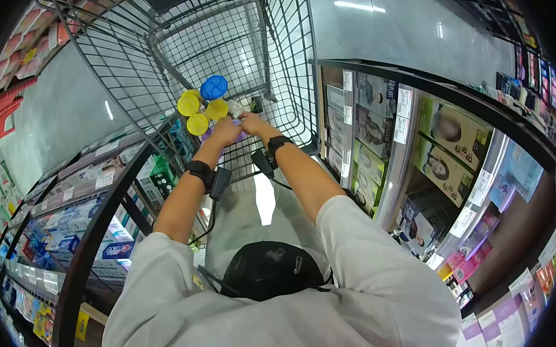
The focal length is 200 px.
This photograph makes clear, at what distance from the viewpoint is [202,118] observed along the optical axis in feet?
1.825

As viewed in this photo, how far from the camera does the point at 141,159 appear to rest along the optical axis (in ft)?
1.396

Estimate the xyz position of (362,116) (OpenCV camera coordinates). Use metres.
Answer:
(0.342, -0.230, 0.730)

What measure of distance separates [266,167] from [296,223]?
0.801 ft

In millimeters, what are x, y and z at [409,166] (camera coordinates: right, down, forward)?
(443, -27, 562)

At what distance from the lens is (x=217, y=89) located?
20.69 inches

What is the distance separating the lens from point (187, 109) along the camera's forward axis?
52.6 centimetres

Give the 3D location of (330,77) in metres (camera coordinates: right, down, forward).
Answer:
(0.277, -0.503, 0.933)

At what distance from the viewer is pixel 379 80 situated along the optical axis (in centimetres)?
54.5

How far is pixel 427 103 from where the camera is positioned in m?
0.411

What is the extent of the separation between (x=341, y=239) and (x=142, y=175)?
72.4cm

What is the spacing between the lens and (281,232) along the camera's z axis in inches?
20.98

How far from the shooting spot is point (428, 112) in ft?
1.369

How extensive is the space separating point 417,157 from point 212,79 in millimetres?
671

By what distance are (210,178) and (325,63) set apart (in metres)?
0.855

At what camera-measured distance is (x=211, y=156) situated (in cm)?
42.0

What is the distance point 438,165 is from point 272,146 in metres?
0.474

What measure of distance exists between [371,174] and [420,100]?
38.8 centimetres
